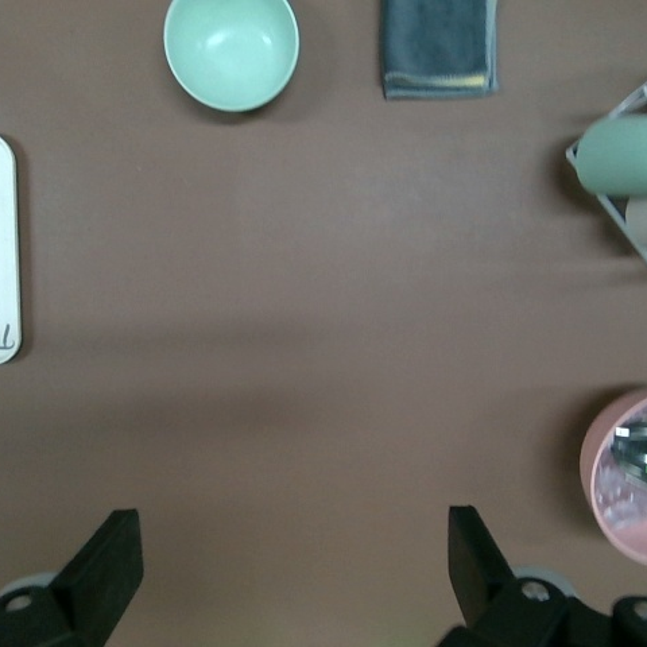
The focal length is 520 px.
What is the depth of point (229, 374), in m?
0.619
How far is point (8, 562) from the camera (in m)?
0.657
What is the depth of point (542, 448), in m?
0.629
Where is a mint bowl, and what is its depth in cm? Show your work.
Position in the image: (231, 50)
Edges: (166, 56), (297, 56)
Apparent size = 297 - 166 = 131 px
True size ≈ 13.4 cm
Distance from the camera = focal length × true size / apparent size = 520 × 13.4 / 131 = 53.2 cm
